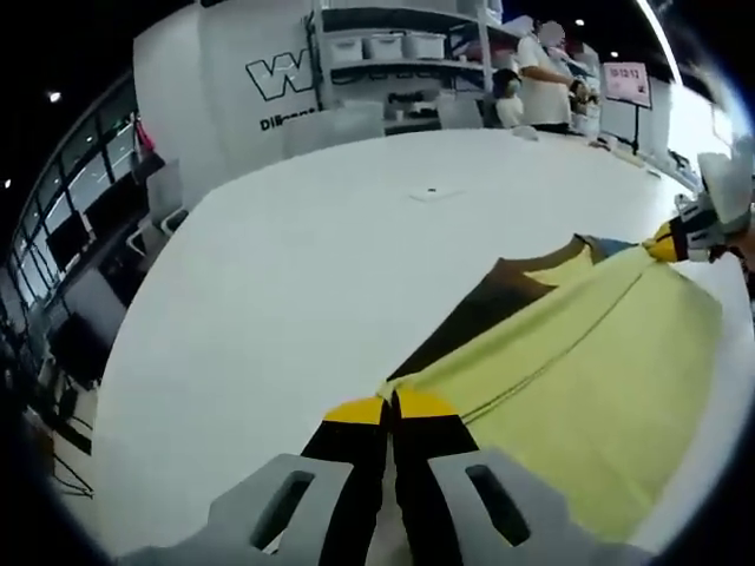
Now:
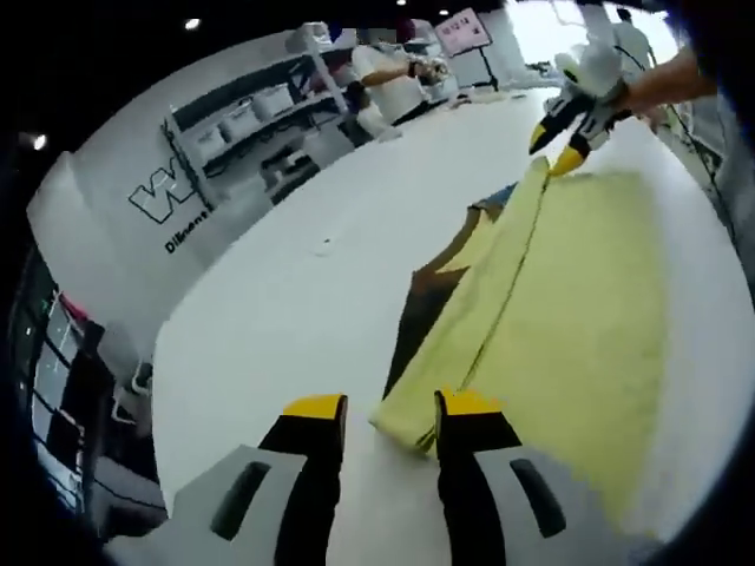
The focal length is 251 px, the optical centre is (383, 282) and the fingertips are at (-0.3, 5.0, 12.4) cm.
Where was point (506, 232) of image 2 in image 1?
[600, 283]
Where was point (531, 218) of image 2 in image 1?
[626, 284]
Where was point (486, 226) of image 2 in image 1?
[585, 263]
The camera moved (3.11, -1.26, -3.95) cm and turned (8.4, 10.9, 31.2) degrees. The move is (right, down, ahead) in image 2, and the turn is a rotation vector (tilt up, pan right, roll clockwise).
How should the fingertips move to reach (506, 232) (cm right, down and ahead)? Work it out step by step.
In image 1: (600, 283)
Lens distortion: too large to triangulate
Depth ≈ 21.9 cm
Right of the camera ≈ 12.0 cm
Down from the camera ≈ -4.8 cm
Offset = (right, down, depth) - fingertips = (12.0, -4.8, 21.9) - (-0.3, 5.0, 12.4) = (12.3, -9.8, 9.5) cm
If I closed now, would that point be between the fingertips? no
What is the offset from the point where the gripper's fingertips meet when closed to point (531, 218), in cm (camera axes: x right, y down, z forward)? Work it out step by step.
In image 1: (626, 284)
Lens distortion: too large to triangulate
Depth ≈ 21.8 cm
Right of the camera ≈ 15.1 cm
Down from the camera ≈ -6.5 cm
Offset = (right, down, depth) - fingertips = (15.1, -6.5, 21.8) - (-0.3, 5.0, 12.4) = (15.4, -11.5, 9.4) cm
If I closed now, would that point be between the fingertips? no
